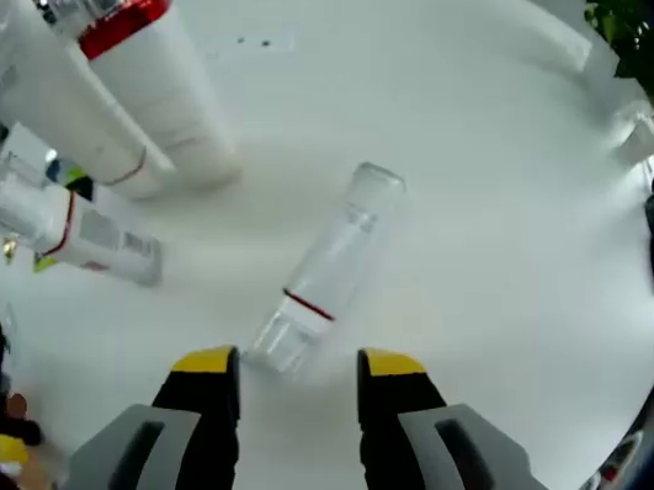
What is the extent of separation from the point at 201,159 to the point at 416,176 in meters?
0.15

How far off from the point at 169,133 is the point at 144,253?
0.07 meters

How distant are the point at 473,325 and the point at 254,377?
0.15m

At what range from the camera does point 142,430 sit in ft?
0.14

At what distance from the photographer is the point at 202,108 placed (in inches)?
4.01

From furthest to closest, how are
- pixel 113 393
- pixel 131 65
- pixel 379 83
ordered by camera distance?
pixel 379 83 > pixel 113 393 > pixel 131 65

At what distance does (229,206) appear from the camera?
0.18 metres

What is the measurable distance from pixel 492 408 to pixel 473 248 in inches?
5.05

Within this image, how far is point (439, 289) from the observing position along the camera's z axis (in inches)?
6.62

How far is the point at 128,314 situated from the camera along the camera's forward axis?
0.16 metres

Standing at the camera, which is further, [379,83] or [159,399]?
[379,83]

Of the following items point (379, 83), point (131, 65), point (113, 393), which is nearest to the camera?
point (131, 65)

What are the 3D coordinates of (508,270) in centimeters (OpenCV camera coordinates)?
(14.5, 2.1, 17.1)

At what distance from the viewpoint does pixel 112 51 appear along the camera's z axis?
50 mm

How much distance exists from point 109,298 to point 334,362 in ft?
0.63

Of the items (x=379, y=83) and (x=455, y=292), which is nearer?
(x=455, y=292)

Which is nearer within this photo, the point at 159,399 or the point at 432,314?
the point at 159,399

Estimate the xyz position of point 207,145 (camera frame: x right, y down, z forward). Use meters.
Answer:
(-0.062, -0.053, 0.121)

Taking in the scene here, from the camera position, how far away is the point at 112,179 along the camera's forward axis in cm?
12.1

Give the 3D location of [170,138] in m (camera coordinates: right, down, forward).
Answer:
(-0.076, -0.053, 0.105)

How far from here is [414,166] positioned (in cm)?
19.3

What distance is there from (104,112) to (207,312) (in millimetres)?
143

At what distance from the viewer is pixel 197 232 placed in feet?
0.57
